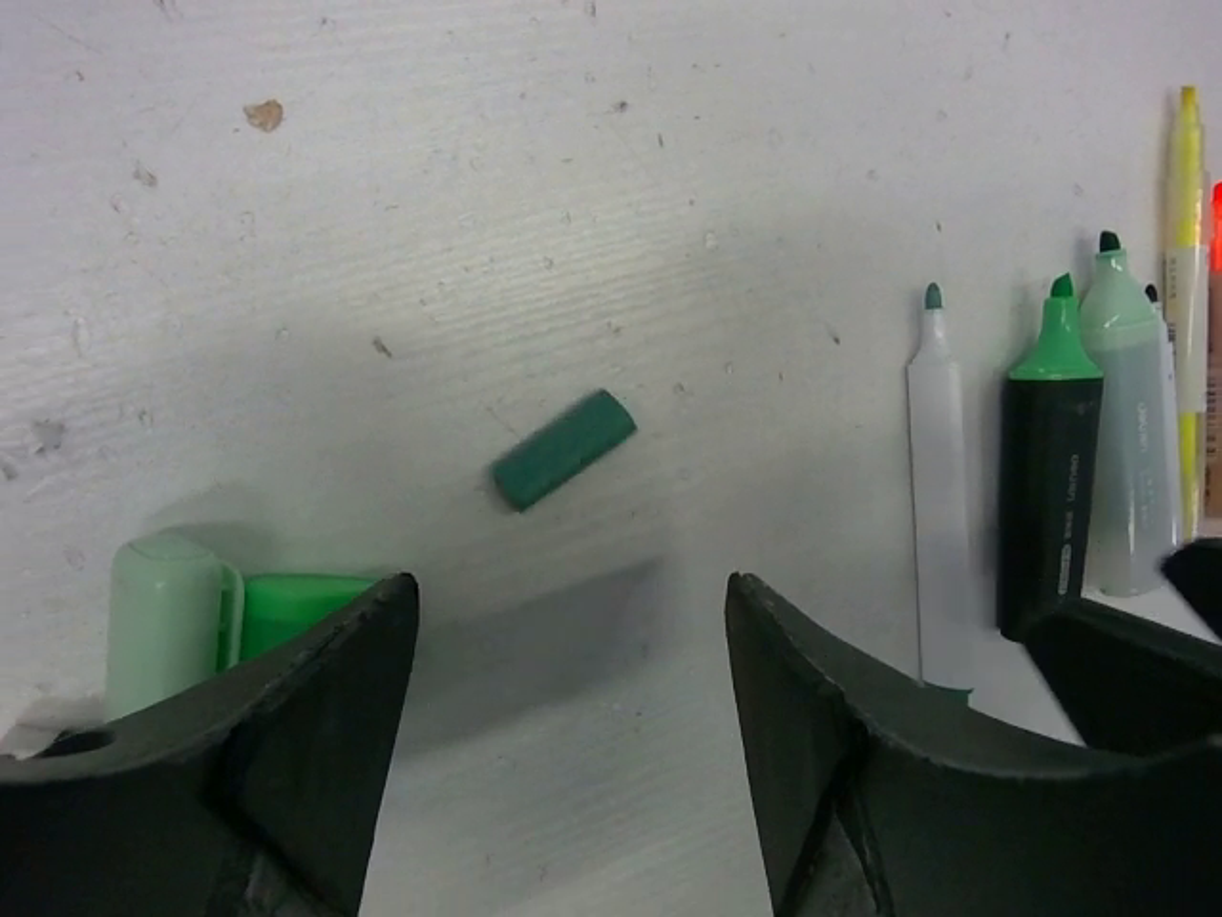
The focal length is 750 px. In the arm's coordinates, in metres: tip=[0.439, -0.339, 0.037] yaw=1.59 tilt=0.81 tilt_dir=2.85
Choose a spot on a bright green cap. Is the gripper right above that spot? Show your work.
Bright green cap: pixel (296, 602)
Where the gripper would land: (559, 567)
Error right in the picture ≈ -0.053 m
Error up in the picture ≈ 0.000 m
Picture right, in the arm's axes = (cos(yaw), sin(yaw)) = (cos(1.59), sin(1.59)) = (-0.019, 1.000)
Picture up, in the arm's axes = (-sin(yaw), cos(yaw)) = (-1.000, -0.019)
Move = error right * picture right + error up * picture up = -0.053 * (-0.019, 1.000) + 0.000 * (-1.000, -0.019) = (0.001, -0.053) m
New position = tip + move = (0.439, -0.339) + (0.001, -0.053) = (0.440, -0.392) m
Distance to move = sqrt(0.001^2 + (-0.053)^2) = 0.053 m
Lined up (within 0.02 m)? 0.053 >= 0.02, so no
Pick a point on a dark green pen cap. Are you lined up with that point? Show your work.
Dark green pen cap: pixel (562, 449)
Where the gripper would land: (559, 567)
Error right in the picture ≈ 0.000 m
Error up in the picture ≈ 0.027 m
Picture right, in the arm's axes = (cos(yaw), sin(yaw)) = (cos(1.59), sin(1.59)) = (-0.019, 1.000)
Picture up, in the arm's axes = (-sin(yaw), cos(yaw)) = (-1.000, -0.019)
Move = error right * picture right + error up * picture up = 0.000 * (-0.019, 1.000) + 0.027 * (-1.000, -0.019) = (-0.027, -0.001) m
New position = tip + move = (0.439, -0.339) + (-0.027, -0.001) = (0.412, -0.340) m
Distance to move = sqrt((-0.027)^2 + (-0.001)^2) = 0.027 m
Lined up (within 0.02 m)? 0.027 >= 0.02, so no
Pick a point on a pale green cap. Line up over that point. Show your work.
Pale green cap: pixel (168, 621)
Where the gripper would land: (559, 567)
Error right in the picture ≈ -0.073 m
Error up in the picture ≈ -0.001 m
Picture right, in the arm's axes = (cos(yaw), sin(yaw)) = (cos(1.59), sin(1.59)) = (-0.019, 1.000)
Picture up, in the arm's axes = (-sin(yaw), cos(yaw)) = (-1.000, -0.019)
Move = error right * picture right + error up * picture up = -0.073 * (-0.019, 1.000) + (-0.001) * (-1.000, -0.019) = (0.002, -0.073) m
New position = tip + move = (0.439, -0.339) + (0.002, -0.073) = (0.441, -0.412) m
Distance to move = sqrt(0.002^2 + (-0.073)^2) = 0.073 m
Lined up before moving (within 0.02 m)? 0.073 >= 0.02, so no
